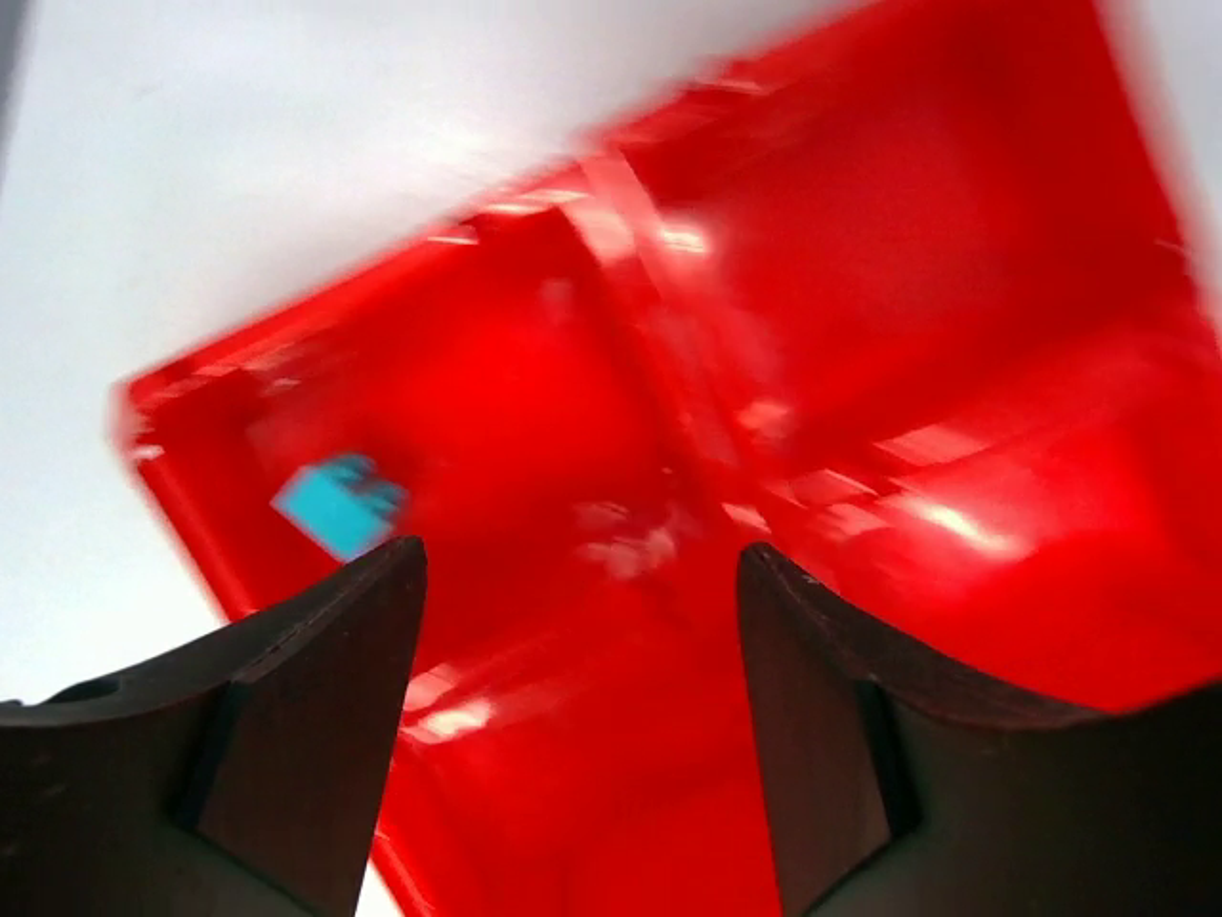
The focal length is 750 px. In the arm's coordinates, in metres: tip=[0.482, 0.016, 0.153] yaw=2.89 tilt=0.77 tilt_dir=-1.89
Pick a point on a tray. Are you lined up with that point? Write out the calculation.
Tray: pixel (917, 344)
Going straight down, the gripper lands at: (566, 476)
Offset right in the image: about 0.128 m
Offset up in the image: about 0.049 m
Image right, in the arm's axes = (cos(yaw), sin(yaw)) = (cos(2.89), sin(2.89)) = (-0.969, 0.249)
Image up, in the arm's axes = (-sin(yaw), cos(yaw)) = (-0.249, -0.969)
Move = offset right * image right + offset up * image up = 0.128 * (-0.969, 0.249) + 0.049 * (-0.249, -0.969) = (-0.136, -0.016) m
Goal = tip + move = (0.482, 0.016) + (-0.136, -0.016) = (0.346, 0.000) m
Distance to move = sqrt((-0.136)^2 + (-0.016)^2) = 0.137 m
Lined up (within 0.02 m)? 0.137 >= 0.02, so no
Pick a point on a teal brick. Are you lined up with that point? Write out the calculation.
Teal brick: pixel (340, 505)
Going straight down, the gripper lands at: (566, 476)
Offset right in the image: about -0.075 m
Offset up in the image: about -0.006 m
Image right, in the arm's axes = (cos(yaw), sin(yaw)) = (cos(2.89), sin(2.89)) = (-0.969, 0.249)
Image up, in the arm's axes = (-sin(yaw), cos(yaw)) = (-0.249, -0.969)
Move = offset right * image right + offset up * image up = -0.075 * (-0.969, 0.249) + (-0.006) * (-0.249, -0.969) = (0.074, -0.013) m
Goal = tip + move = (0.482, 0.016) + (0.074, -0.013) = (0.556, 0.003) m
Distance to move = sqrt(0.074^2 + (-0.013)^2) = 0.075 m
Lined up (within 0.02 m)? 0.075 >= 0.02, so no
